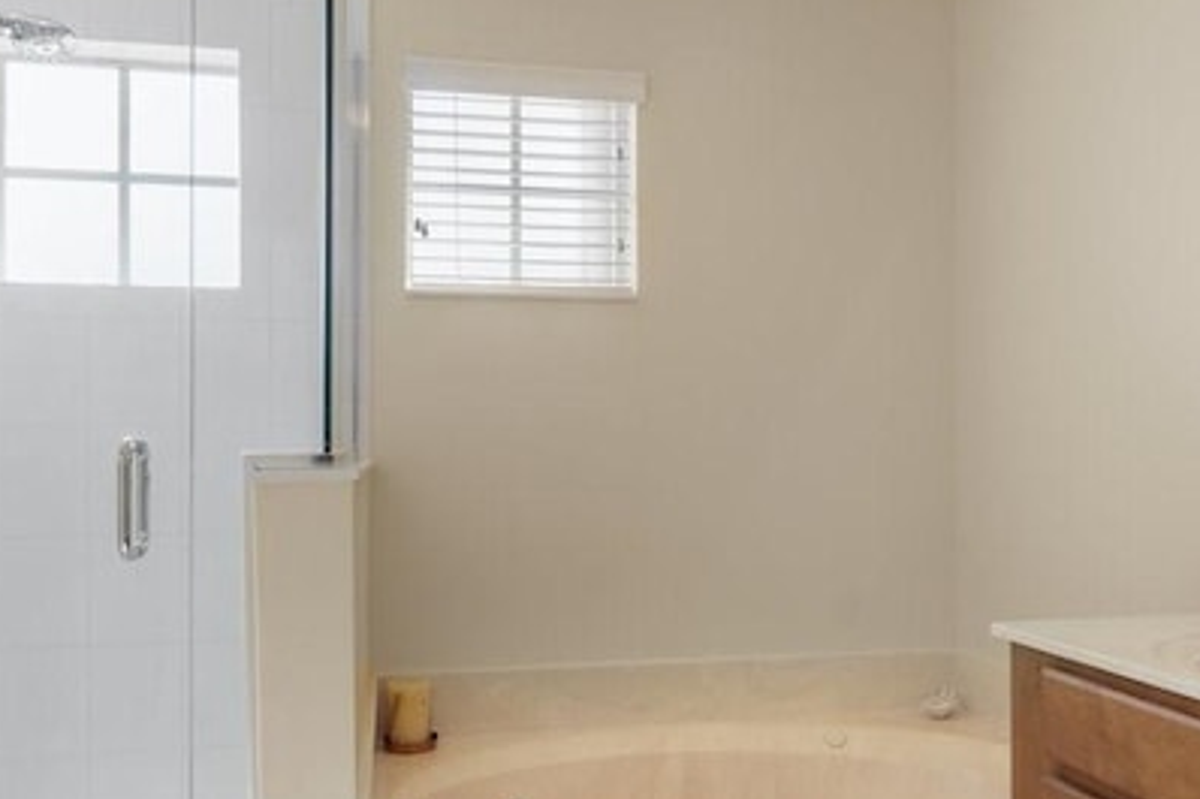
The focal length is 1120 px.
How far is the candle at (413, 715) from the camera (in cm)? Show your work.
Edge pixels: (411, 678), (411, 753)
Real size ~ 16.7 cm
Size in the image = 753 - 678 = 75 px
Distance from the camera = focal length * real size / size in the image = 1120 * 16.7 / 75 = 249.4 cm
